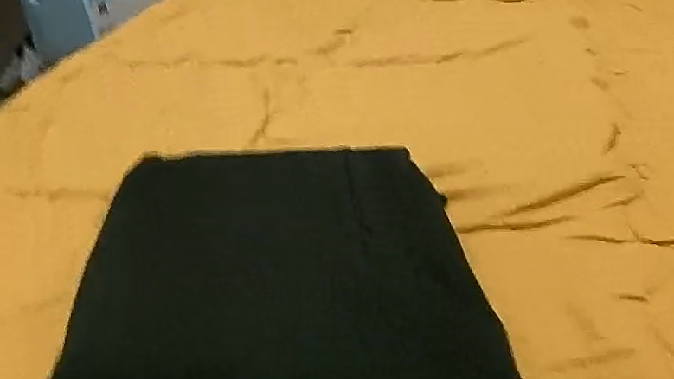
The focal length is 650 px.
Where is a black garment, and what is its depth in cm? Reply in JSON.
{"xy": [298, 315], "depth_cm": 39.8}
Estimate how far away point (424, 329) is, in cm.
37.4
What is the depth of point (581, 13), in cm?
84.9
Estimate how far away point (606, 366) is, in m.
0.351
